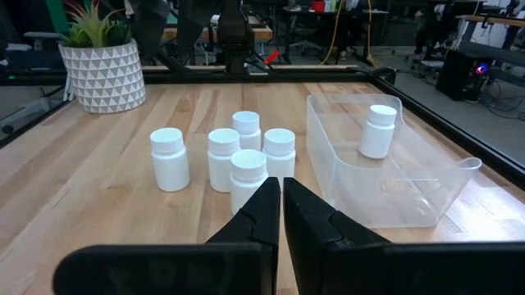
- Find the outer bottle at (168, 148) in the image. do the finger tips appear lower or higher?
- lower
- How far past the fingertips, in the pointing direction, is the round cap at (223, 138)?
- 0.190 meters
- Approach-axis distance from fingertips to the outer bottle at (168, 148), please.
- 0.183 meters
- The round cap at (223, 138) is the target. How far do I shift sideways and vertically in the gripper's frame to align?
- left: 0.054 meters; down: 0.041 meters
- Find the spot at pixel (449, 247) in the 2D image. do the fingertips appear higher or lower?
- higher
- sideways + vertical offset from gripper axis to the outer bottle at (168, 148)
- left: 0.115 meters; down: 0.052 meters
